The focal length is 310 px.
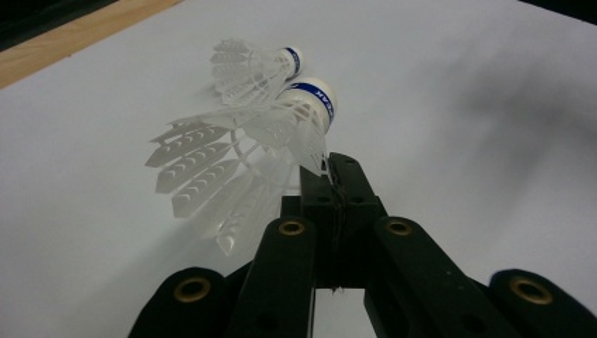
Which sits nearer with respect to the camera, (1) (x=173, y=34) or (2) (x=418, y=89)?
(2) (x=418, y=89)

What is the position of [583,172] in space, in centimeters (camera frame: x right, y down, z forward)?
(21.8, 0.2, 23.2)

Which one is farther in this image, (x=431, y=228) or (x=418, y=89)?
(x=418, y=89)

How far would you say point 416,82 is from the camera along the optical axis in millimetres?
286

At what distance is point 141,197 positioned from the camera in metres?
0.212

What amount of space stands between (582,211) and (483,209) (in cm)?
7.0

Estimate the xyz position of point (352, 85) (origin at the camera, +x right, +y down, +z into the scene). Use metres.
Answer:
(0.050, -0.078, 0.282)

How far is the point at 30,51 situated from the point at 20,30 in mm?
1548

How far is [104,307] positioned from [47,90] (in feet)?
0.695

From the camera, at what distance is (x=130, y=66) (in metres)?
0.291

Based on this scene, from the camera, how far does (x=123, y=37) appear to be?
1.040 feet

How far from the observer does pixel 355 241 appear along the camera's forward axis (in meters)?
0.078

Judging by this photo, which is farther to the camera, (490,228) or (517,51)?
(517,51)

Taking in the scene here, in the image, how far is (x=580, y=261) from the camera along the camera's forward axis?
0.193m

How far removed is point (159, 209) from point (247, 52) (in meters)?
0.138

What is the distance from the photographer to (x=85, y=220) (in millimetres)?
201

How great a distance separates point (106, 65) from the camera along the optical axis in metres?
0.292
